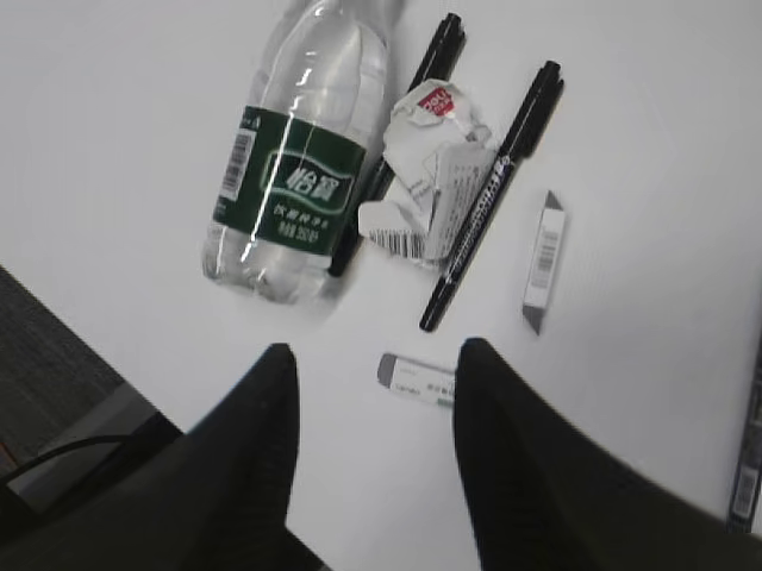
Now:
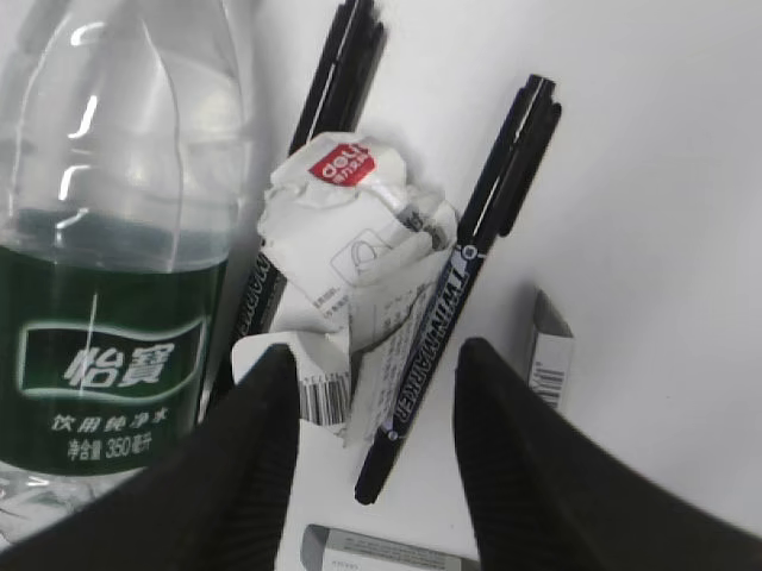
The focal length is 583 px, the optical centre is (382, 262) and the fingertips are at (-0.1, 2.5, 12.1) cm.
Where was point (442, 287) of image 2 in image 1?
[487, 182]
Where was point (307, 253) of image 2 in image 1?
[409, 155]
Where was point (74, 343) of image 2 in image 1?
[294, 163]
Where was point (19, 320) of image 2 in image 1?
[268, 149]
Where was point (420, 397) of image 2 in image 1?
[469, 256]
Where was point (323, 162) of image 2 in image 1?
[425, 99]
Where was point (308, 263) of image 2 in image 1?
[409, 161]
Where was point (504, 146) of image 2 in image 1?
[530, 98]
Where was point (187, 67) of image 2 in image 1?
[368, 31]
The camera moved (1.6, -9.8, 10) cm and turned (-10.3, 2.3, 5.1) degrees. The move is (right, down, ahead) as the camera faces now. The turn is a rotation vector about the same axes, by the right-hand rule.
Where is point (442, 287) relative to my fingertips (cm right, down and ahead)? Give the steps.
In image 1: (487, 182)
Lens distortion: small
With the camera's turn undone = (487, 182) rotated by (10.3, -2.3, -5.1) degrees = (454, 64)
Parallax in y = 64 - 287 = -223 px
Pixels from centre = 64 - 262 = -198 px
Depth = (focal length · move down - pixels from centre · move ahead) / parallax = (583 · (-9.8) - (-198) · 10) / (-223) = (-5713.4 - (-1980)) / (-223) = -3733.4 / (-223) = 16.7 cm
Right of the camera = (x - centre x) · depth / focal length = (442 - 382) · 16.7 / 583 = 1.7 cm
Down from the camera = (y - centre y) · depth / focal length = (287 - 262) · 16.7 / 583 = 0.7 cm
Offset = (right, down, depth) - fingertips = (1.7, 0.7, 16.7) - (-0.1, 2.5, 12.1) = (1.8, -1.8, 4.6) cm
Is that point where the fingertips would close? no
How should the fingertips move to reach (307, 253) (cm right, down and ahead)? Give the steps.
In image 1: (409, 155)
Lens distortion: small
With the camera's turn undone = (409, 155) rotated by (10.3, -2.3, -5.1) degrees = (371, 41)
Parallax in y = 41 - 253 = -212 px
Pixels from centre = 41 - 262 = -221 px
Depth = (focal length · move down - pixels from centre · move ahead) / parallax = (583 · (-9.8) - (-221) · 10) / (-212) = (-5713.4 - (-2210)) / (-212) = -3503.4 / (-212) = 16.5 cm
Right of the camera = (x - centre x) · depth / focal length = (307 - 382) · 16.5 / 583 = -2.1 cm
Down from the camera = (y - centre y) · depth / focal length = (253 - 262) · 16.5 / 583 = -0.3 cm
Offset = (right, down, depth) - fingertips = (-2.1, -0.3, 16.5) - (-0.1, 2.5, 12.1) = (-2.0, -2.8, 4.4) cm
Is that point where the fingertips would close? no
